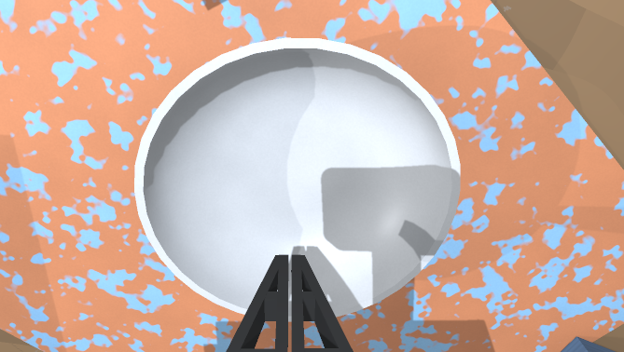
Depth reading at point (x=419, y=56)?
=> 16.4 centimeters
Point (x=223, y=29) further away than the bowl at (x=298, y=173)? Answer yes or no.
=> no
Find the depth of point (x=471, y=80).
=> 16.9 centimeters
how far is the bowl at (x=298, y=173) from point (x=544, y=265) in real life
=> 12.8 centimeters
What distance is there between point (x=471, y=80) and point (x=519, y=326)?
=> 13.7 centimeters
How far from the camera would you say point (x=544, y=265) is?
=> 21.4 centimeters
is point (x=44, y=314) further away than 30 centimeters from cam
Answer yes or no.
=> no
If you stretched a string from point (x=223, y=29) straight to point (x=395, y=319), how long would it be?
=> 16.0 centimeters
